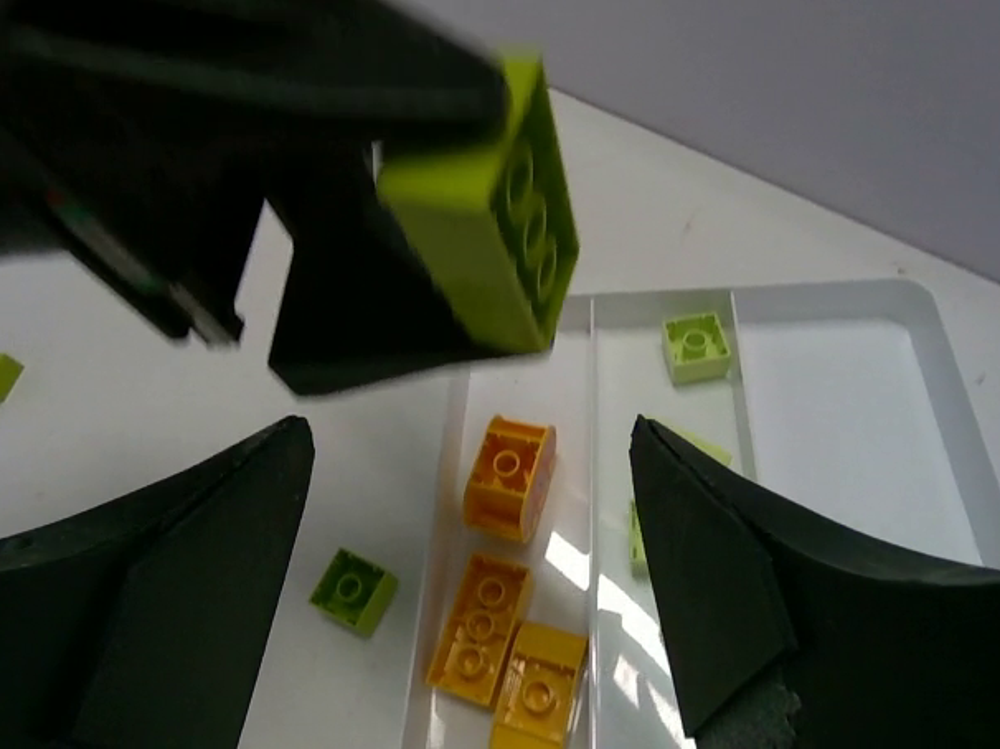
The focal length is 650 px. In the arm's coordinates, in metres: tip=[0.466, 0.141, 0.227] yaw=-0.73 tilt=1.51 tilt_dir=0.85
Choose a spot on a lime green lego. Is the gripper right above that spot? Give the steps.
Lime green lego: at (484, 211)
Where the gripper would land: (551, 632)
Error right in the picture ≈ 0.013 m (as if seen from straight overhead; perspective puts the point's pixel left of the landing spot)
Error up in the picture ≈ 0.011 m
Picture right, in the arm's axes = (cos(yaw), sin(yaw)) = (cos(-0.73), sin(-0.73)) = (0.745, -0.667)
Picture up, in the arm's axes = (-sin(yaw), cos(yaw)) = (0.667, 0.745)
Move = error right × picture right + error up × picture up = 0.013 × (0.745, -0.667) + 0.011 × (0.667, 0.745) = (0.017, 0.000) m
New position = tip + move = (0.466, 0.141) + (0.017, 0.000) = (0.483, 0.141) m
Distance to move = √(0.017² + 0.000²) = 0.017 m
Lined up (within 0.02 m)? 0.017 < 0.02, so yes
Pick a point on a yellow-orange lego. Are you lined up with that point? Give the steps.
Yellow-orange lego: at (490, 604)
Where the gripper would land: (551, 632)
Error right in the picture ≈ -0.028 m
Error up in the picture ≈ 0.013 m
Picture right, in the arm's axes = (cos(yaw), sin(yaw)) = (cos(-0.73), sin(-0.73)) = (0.745, -0.667)
Picture up, in the arm's axes = (-sin(yaw), cos(yaw)) = (0.667, 0.745)
Move = error right × picture right + error up × picture up = -0.028 × (0.745, -0.667) + 0.013 × (0.667, 0.745) = (-0.012, 0.028) m
New position = tip + move = (0.466, 0.141) + (-0.012, 0.028) = (0.454, 0.169) m
Distance to move = √((-0.012)² + 0.028²) = 0.030 m
Lined up (within 0.02 m)? 0.030 ≥ 0.02, so no
